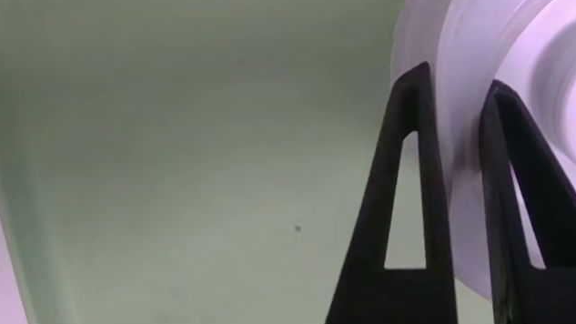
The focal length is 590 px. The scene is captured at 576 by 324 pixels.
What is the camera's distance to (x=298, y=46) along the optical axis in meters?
0.194

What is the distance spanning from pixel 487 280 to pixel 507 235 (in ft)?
0.145

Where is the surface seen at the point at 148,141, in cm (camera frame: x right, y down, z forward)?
(-4.5, -0.7, 20.7)

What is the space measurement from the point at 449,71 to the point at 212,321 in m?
0.144

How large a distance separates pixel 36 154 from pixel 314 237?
9.5 cm

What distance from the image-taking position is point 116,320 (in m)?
0.225

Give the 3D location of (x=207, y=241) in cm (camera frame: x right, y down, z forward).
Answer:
(-2.6, 2.7, 21.4)

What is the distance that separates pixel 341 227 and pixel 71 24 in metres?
0.110

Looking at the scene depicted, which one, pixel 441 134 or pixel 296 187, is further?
pixel 296 187

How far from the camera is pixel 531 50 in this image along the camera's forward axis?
4.64 inches

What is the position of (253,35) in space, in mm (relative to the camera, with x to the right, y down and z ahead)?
(-11, -41, 194)

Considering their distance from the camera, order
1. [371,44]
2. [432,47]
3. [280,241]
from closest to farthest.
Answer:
[432,47]
[371,44]
[280,241]

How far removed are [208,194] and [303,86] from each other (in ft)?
0.161

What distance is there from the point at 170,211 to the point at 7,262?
5.9 centimetres

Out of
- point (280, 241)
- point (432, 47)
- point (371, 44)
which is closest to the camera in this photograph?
point (432, 47)

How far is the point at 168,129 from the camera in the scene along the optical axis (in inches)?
8.08

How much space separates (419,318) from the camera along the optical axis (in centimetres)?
7.3

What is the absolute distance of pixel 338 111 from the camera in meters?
0.198

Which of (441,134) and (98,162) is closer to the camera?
(441,134)

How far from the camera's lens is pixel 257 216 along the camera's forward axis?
0.689ft

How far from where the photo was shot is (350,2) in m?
0.188

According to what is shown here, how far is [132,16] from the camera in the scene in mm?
197

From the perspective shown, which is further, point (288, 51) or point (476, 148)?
point (288, 51)
